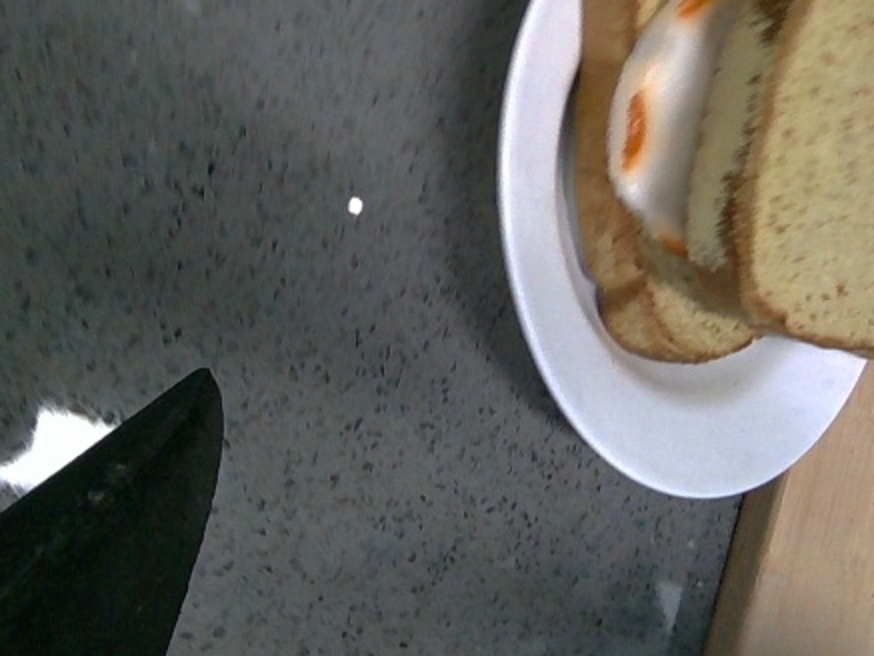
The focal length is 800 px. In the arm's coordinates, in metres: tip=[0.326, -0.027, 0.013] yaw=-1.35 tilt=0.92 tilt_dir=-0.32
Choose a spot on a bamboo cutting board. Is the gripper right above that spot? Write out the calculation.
Bamboo cutting board: pixel (827, 637)
Spot straight below the gripper: (240, 415)
Offset right in the image ≈ 0.256 m
Offset up in the image ≈ -0.080 m
Image right, in the arm's axes = (cos(yaw), sin(yaw)) = (cos(-1.35), sin(-1.35)) = (0.219, -0.976)
Image up, in the arm's axes = (-sin(yaw), cos(yaw)) = (0.976, 0.219)
Move = offset right · image right + offset up · image up = 0.256 · (0.219, -0.976) + (-0.080) · (0.976, 0.219) = (-0.022, -0.267) m
Goal = tip + move = (0.326, -0.027) + (-0.022, -0.267) = (0.304, -0.294) m
Distance to move = √((-0.022)² + (-0.267)²) = 0.268 m
Lined up (within 0.02 m)? 0.268 ≥ 0.02, so no
